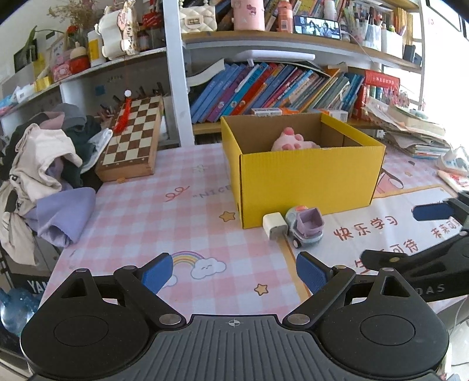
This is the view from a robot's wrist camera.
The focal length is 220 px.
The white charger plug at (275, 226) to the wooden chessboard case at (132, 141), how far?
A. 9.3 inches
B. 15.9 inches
B

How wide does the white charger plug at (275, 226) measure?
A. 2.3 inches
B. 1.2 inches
B

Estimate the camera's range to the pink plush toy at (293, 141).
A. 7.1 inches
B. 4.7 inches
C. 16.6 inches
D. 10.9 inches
C

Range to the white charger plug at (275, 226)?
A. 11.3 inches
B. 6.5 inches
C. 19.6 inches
A

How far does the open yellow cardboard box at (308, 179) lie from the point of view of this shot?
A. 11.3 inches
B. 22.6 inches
A

